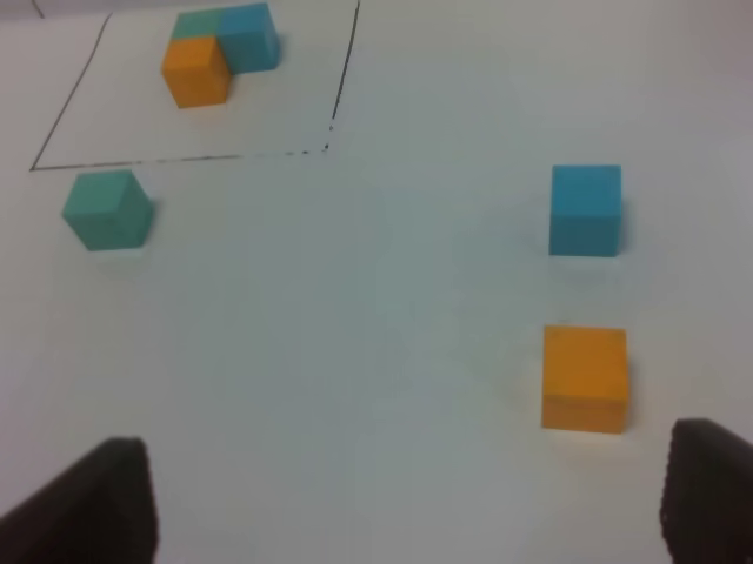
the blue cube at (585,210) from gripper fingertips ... 32.5 cm
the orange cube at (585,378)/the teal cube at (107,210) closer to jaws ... The orange cube
